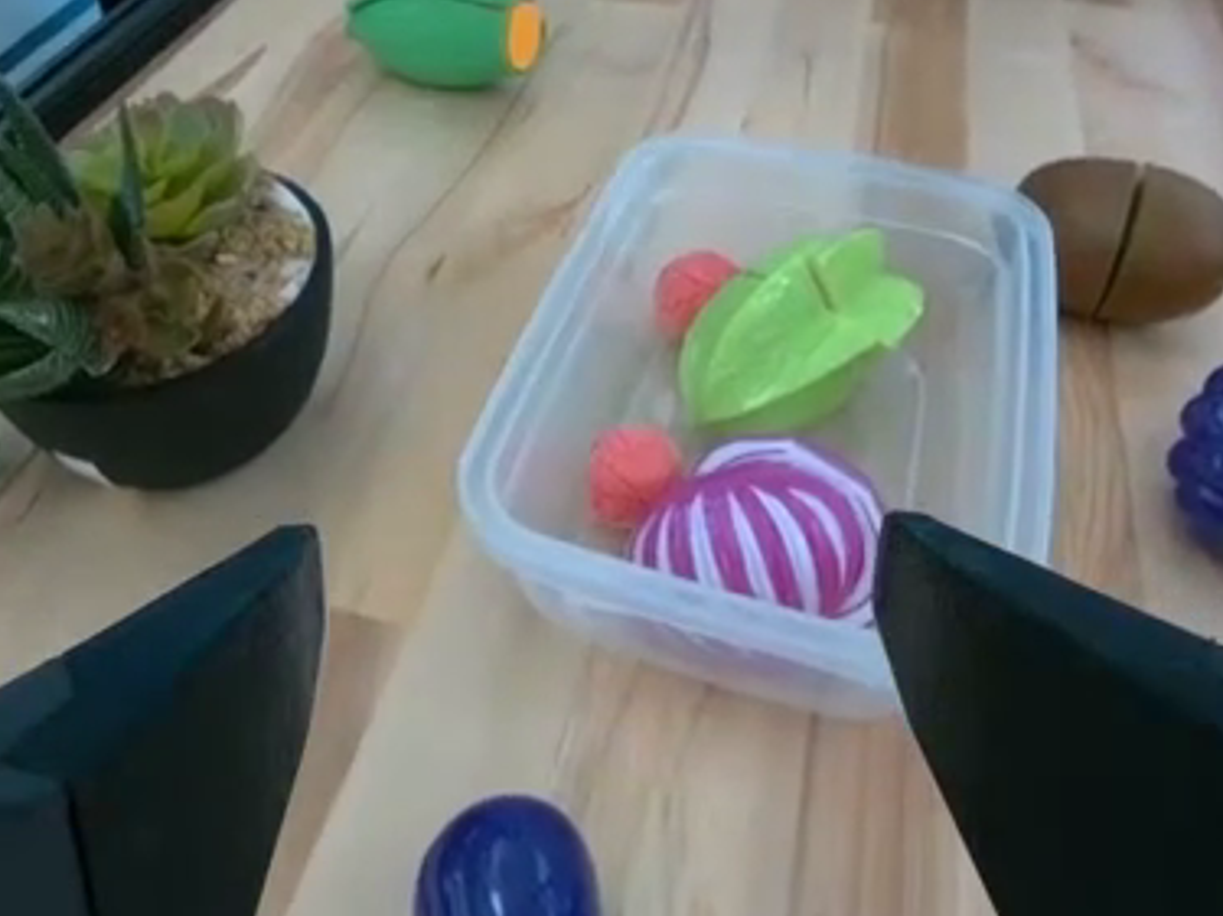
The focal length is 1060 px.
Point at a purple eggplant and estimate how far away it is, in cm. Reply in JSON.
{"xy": [503, 891], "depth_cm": 19.1}
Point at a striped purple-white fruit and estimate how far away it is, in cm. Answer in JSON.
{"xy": [764, 523], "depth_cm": 23.2}
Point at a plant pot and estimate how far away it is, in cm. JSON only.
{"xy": [164, 435], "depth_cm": 26.6}
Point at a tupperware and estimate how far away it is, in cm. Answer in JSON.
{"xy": [947, 425], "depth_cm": 30.8}
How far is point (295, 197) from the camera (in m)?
0.30
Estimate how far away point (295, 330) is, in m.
0.28
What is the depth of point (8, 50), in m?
2.30
